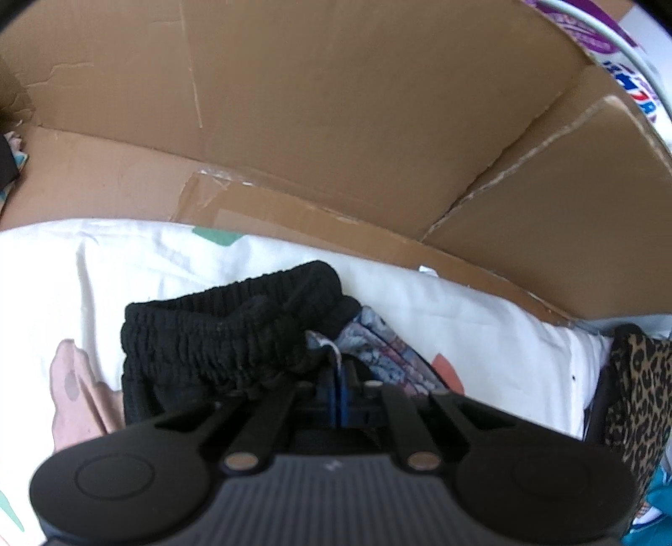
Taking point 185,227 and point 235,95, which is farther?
point 185,227

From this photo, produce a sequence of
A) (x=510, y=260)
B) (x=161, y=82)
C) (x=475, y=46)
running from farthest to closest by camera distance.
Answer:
1. (x=510, y=260)
2. (x=161, y=82)
3. (x=475, y=46)

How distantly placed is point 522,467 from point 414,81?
16.4cm

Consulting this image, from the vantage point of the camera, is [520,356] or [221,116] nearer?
[221,116]

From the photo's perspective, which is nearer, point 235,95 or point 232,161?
point 235,95

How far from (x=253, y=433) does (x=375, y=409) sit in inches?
1.56

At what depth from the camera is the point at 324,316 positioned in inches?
8.08

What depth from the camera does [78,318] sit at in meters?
0.196

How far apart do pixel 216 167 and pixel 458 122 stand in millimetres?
225

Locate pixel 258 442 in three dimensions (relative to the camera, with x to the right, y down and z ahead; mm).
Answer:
(-19, 36, 69)

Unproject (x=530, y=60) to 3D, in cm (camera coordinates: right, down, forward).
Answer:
(8.5, -10.2, 8.6)

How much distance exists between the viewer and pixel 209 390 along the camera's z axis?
0.142m

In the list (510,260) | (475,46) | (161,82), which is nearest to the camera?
(475,46)

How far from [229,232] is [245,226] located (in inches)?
0.84

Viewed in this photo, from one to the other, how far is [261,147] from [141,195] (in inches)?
5.38

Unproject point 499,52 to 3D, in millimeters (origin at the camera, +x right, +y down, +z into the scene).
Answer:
(72, -105, 91)

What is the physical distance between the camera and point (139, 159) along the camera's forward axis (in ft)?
0.870

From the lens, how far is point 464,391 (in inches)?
9.35

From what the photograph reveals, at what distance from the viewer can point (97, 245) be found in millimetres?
216

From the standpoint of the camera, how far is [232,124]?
0.211m

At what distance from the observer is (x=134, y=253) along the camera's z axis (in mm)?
222

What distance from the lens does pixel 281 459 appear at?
0.063 metres

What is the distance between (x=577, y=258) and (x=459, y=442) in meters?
0.201
